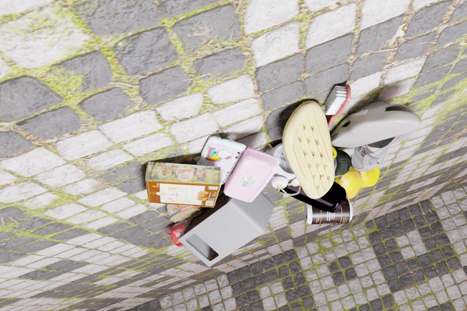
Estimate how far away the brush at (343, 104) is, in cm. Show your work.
Opposite edges: (349, 85), (327, 123)
Physical size across the line of sight ≈ 8.7 cm
Apparent size = sqrt((349 - 327)^2 + (123 - 85)^2) = 44 px
Focal length ≈ 440 px
Depth = focal length * physical size / apparent size = 440 * 8.7 / 44 = 87.0 cm
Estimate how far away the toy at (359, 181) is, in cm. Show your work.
Opposite edges: (344, 188), (378, 167)
Physical size across the line of sight ≈ 12.2 cm
Apparent size = sqrt((378 - 344)^2 + (188 - 167)^2) = 40 px
Depth = focal length * physical size / apparent size = 440 * 12.2 / 40 = 134.2 cm
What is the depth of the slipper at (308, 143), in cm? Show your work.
Opposite edges: (301, 103), (318, 198)
Physical size across the line of sight ≈ 20.4 cm
Apparent size = sqrt((318 - 301)^2 + (198 - 103)^2) = 97 px
Depth = focal length * physical size / apparent size = 440 * 20.4 / 97 = 92.5 cm
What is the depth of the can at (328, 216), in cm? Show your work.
Opposite edges: (304, 215), (352, 210)
Physical size across the line of sight ≈ 13.8 cm
Apparent size = sqrt((352 - 304)^2 + (215 - 210)^2) = 48 px
Depth = focal length * physical size / apparent size = 440 * 13.8 / 48 = 126.5 cm
